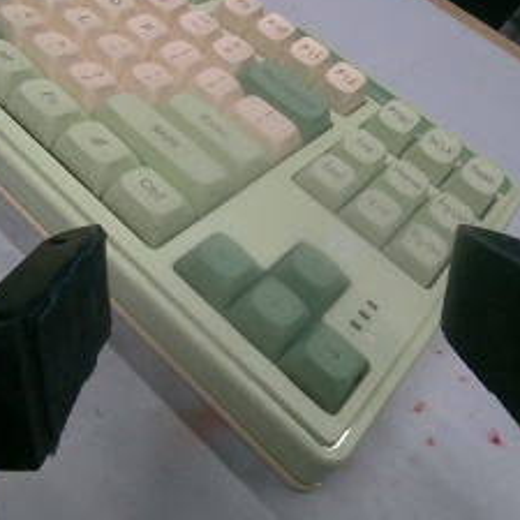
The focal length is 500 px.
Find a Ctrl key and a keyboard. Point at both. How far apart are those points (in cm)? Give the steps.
Ctrl key: pixel (142, 197), depth: about 14.3 cm
Keyboard: pixel (165, 119), depth: about 17.2 cm
Offset across the image: about 3.0 cm
Depth offset = 17.2 - 14.3 = 2.9 cm
Distance = sqrt(offset across the image^2 + depth offset^2) = sqrt(3.0^2 + 2.9^2) = 4.2 cm
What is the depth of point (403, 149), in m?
0.20
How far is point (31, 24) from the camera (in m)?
0.17
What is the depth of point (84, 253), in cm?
8.8
